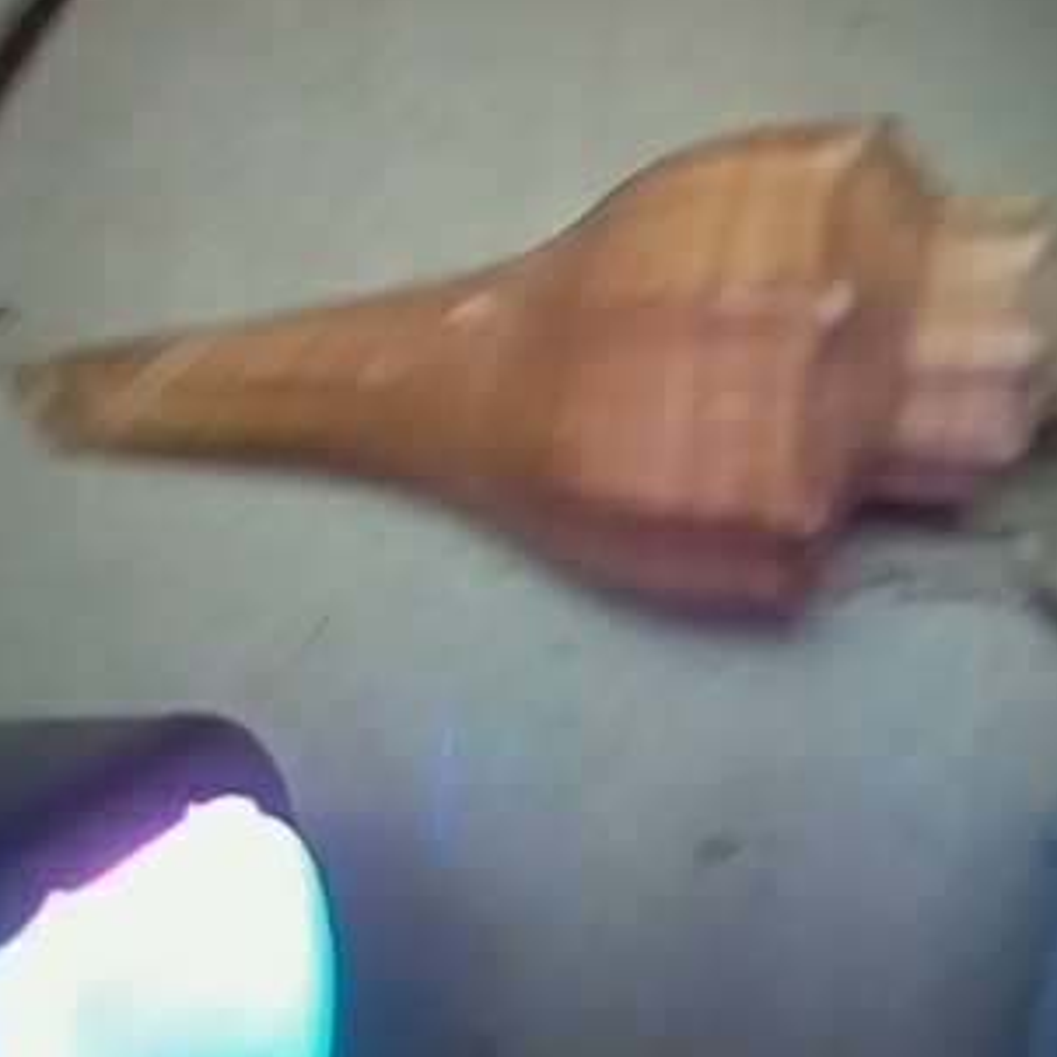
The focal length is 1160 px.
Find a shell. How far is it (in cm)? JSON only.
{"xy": [775, 337], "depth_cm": 7.0}
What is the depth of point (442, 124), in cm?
10.0
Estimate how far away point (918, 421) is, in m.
0.076
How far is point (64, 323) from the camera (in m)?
0.092
